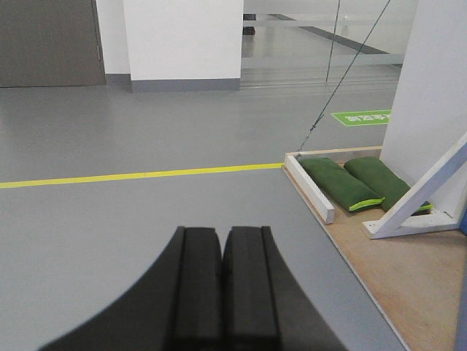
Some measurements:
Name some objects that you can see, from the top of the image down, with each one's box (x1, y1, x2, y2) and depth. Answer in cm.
gray door: [0, 0, 105, 87], 299.8 cm
white partition panel: [381, 0, 467, 219], 159.7 cm
white partition panel: [123, 0, 243, 80], 294.0 cm
white wooden frame: [363, 132, 467, 238], 142.3 cm
white wooden frame: [284, 146, 382, 224], 158.4 cm
green sandbag: [344, 156, 433, 212], 176.3 cm
green sandbag: [300, 158, 383, 212], 159.5 cm
brown wooden board: [325, 205, 467, 351], 125.0 cm

